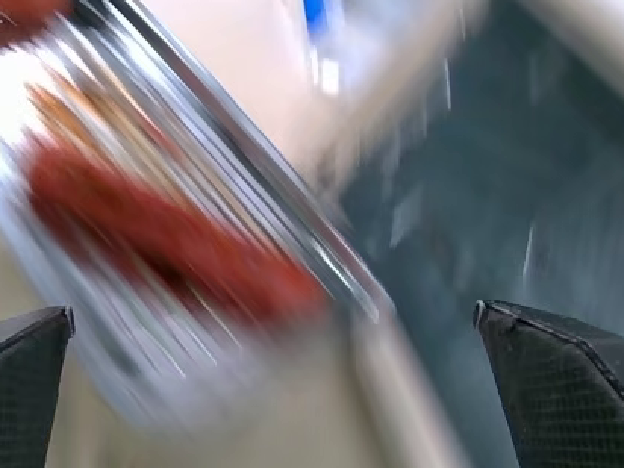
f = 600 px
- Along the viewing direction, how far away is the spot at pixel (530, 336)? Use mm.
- 90 mm
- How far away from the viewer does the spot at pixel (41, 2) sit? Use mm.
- 210 mm
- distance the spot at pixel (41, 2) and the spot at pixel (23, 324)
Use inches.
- 6.6 in
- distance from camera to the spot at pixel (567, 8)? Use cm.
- 23.8 cm
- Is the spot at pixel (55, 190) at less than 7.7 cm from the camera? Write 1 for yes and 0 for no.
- 0
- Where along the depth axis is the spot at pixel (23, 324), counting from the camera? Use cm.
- 8.3 cm
